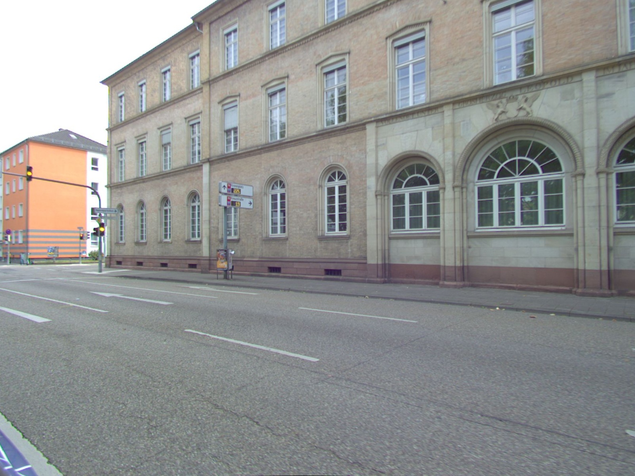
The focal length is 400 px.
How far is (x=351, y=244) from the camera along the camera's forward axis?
49.7 ft

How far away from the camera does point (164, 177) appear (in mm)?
24052

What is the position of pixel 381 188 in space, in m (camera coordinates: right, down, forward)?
(2.29, -1.74, 14.37)

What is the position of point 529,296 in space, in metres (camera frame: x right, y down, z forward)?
(5.59, 1.51, 10.65)

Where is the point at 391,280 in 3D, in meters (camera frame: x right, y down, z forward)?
(2.68, 1.50, 14.42)

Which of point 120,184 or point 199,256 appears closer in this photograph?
point 199,256

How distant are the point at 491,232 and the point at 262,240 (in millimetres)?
9830

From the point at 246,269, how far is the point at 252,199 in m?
3.22

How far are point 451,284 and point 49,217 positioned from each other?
4248 centimetres

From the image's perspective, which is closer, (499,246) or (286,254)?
(499,246)

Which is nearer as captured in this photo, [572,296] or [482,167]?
[572,296]

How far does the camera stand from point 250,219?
1870 centimetres

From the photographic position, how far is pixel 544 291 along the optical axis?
11.4 m

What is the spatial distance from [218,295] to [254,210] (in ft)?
22.8

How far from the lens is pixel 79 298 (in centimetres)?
1165

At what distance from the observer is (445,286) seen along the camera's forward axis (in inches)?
501

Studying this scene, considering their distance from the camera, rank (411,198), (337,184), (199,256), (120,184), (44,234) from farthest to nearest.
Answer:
(44,234), (120,184), (199,256), (337,184), (411,198)

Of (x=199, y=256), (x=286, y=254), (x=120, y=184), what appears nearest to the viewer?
(x=286, y=254)

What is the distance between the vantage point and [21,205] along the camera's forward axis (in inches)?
1584

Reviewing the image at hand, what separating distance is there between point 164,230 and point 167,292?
12.8 metres

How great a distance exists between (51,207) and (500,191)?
4363 cm

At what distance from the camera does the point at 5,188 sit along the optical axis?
145 feet

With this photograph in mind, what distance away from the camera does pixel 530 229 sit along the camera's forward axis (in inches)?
464
